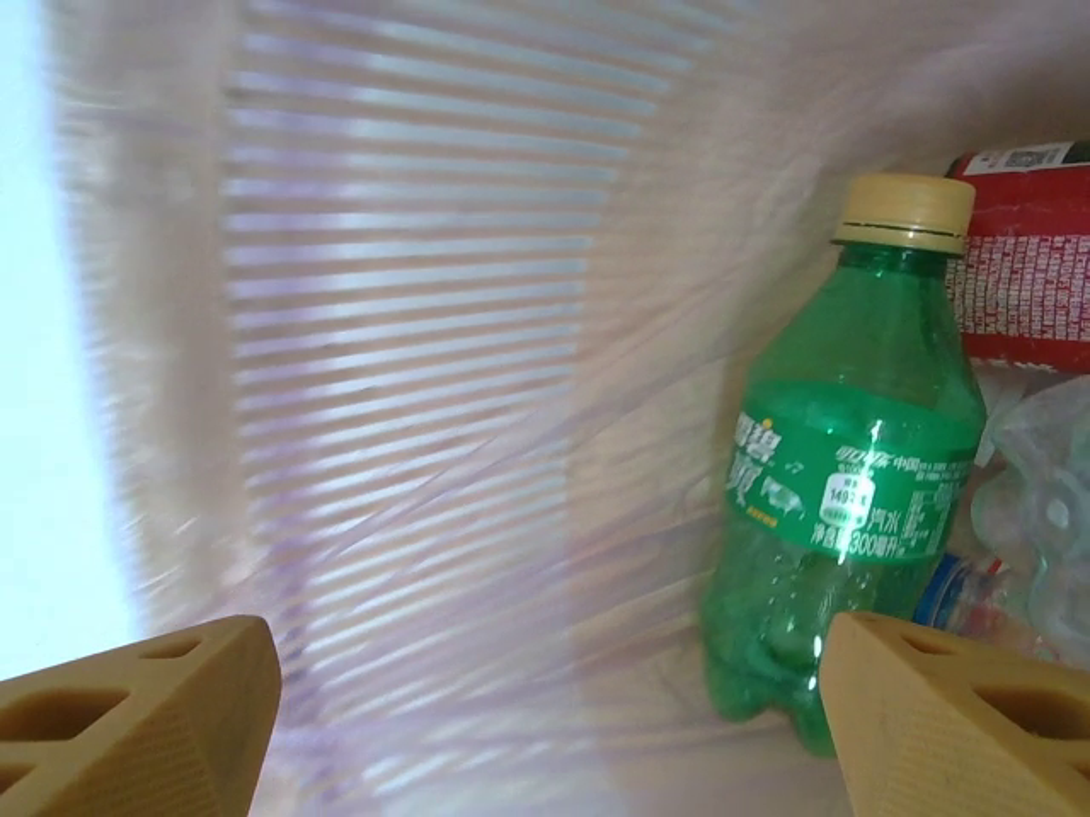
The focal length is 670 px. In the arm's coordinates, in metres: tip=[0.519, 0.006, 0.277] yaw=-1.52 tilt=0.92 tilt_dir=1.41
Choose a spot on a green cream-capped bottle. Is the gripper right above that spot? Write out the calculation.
Green cream-capped bottle: at (843, 494)
Where the gripper would land: (914, 465)
Offset right in the image: about -0.012 m
Offset up in the image: about -0.009 m
Image right, in the arm's axes = (cos(yaw), sin(yaw)) = (cos(-1.52), sin(-1.52)) = (0.051, -0.999)
Image up, in the arm's axes = (-sin(yaw), cos(yaw)) = (0.999, 0.051)
Move = offset right * image right + offset up * image up = -0.012 * (0.051, -0.999) + (-0.009) * (0.999, 0.051) = (-0.010, 0.012) m
Target = tip + move = (0.519, 0.006) + (-0.010, 0.012) = (0.509, 0.018) m
Length of the move = sqrt((-0.010)^2 + 0.012^2) = 0.016 m
Lined up (within 0.02 m)? 0.016 < 0.02, so yes
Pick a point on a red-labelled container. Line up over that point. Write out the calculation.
Red-labelled container: at (1022, 256)
Where the gripper would land: (914, 465)
Offset right in the image: about 0.001 m
Offset up in the image: about 0.047 m
Image right, in the arm's axes = (cos(yaw), sin(yaw)) = (cos(-1.52), sin(-1.52)) = (0.051, -0.999)
Image up, in the arm's axes = (-sin(yaw), cos(yaw)) = (0.999, 0.051)
Move = offset right * image right + offset up * image up = 0.001 * (0.051, -0.999) + 0.047 * (0.999, 0.051) = (0.047, 0.001) m
Target = tip + move = (0.519, 0.006) + (0.047, 0.001) = (0.566, 0.007) m
Length of the move = sqrt(0.047^2 + 0.001^2) = 0.047 m
Lined up already (within 0.02 m)? 0.047 >= 0.02, so no
